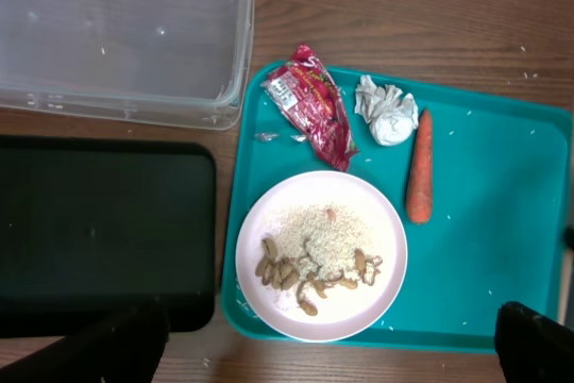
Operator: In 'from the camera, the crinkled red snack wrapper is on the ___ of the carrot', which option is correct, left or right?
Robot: left
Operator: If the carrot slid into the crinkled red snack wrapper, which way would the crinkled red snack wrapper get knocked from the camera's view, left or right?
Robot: left
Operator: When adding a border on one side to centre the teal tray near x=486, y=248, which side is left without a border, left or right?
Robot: left
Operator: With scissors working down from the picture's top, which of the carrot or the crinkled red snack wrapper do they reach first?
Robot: the crinkled red snack wrapper
